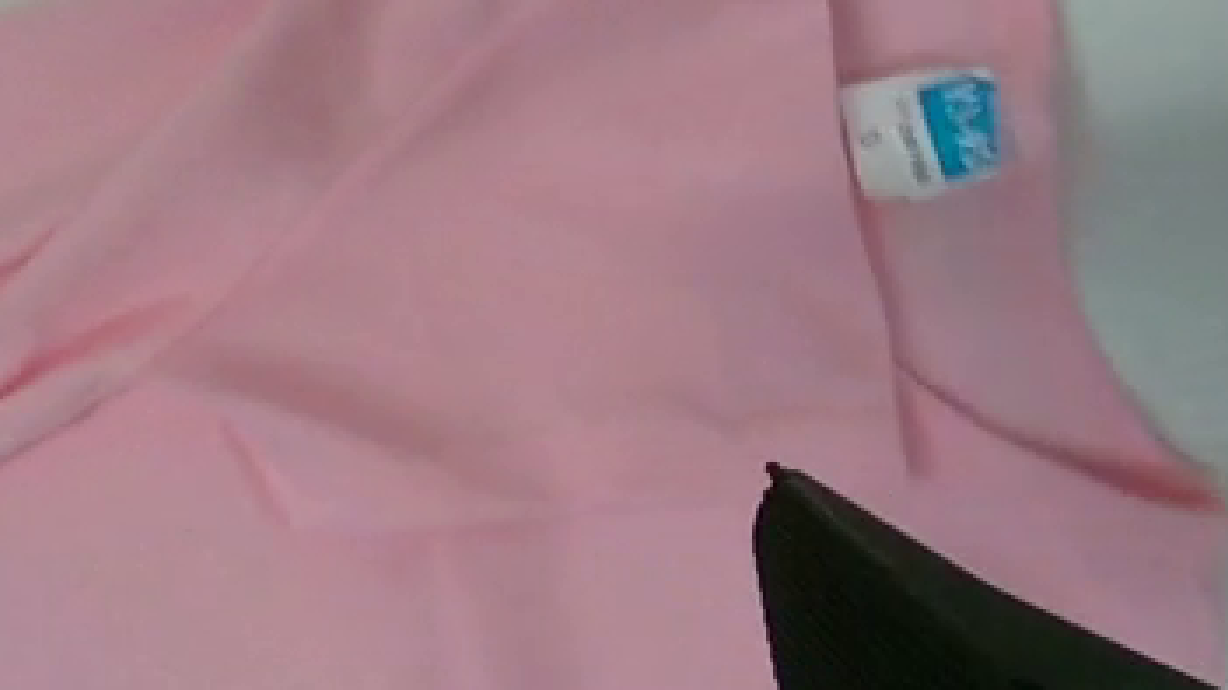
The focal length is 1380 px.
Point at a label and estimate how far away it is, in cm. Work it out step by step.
Position in the image: (925, 134)
Opposite edges: (852, 146), (1000, 121)
Apparent span = √((1000 - 852)² + (146 - 121)²) = 150 px
True span ≈ 2.9 cm
Distance from the camera = focal length × true span / apparent span = 1380 × 2.9 / 150 = 26.7 cm
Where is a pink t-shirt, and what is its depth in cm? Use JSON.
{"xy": [372, 285], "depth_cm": 31.9}
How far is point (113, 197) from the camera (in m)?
0.338
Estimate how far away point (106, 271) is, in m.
0.341
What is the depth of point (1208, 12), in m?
0.257
